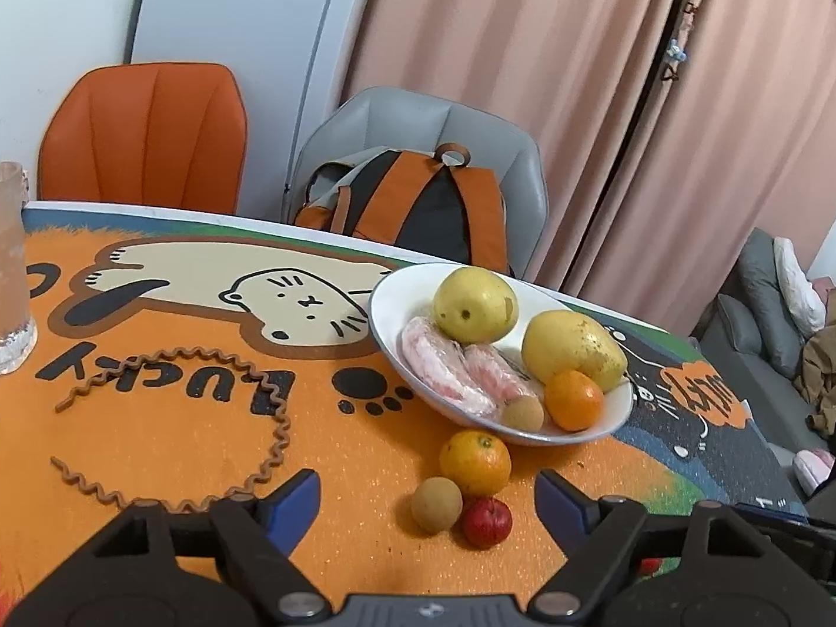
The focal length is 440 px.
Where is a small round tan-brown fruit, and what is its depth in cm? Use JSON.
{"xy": [438, 499], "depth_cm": 21.1}
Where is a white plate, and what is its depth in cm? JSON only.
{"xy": [403, 294], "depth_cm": 33.4}
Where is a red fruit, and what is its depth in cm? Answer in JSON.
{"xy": [487, 517], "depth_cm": 21.2}
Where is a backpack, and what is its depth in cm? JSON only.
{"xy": [441, 207], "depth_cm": 69.7}
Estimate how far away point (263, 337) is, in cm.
29.9
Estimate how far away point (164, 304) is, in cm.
29.2
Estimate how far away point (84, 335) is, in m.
0.24
